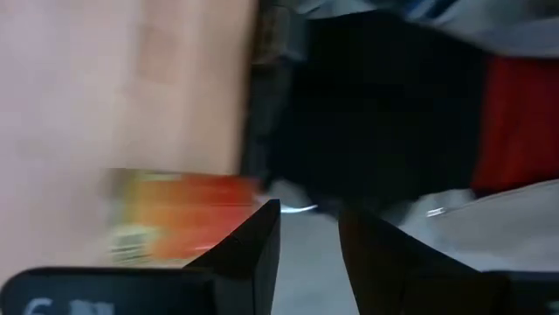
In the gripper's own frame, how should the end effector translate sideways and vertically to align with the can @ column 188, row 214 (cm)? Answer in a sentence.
Shift 7.2 cm to the left and 4.1 cm down.
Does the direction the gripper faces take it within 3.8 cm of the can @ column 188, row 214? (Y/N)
N
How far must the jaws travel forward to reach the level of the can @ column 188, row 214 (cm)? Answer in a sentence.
That'd be 6.5 cm.
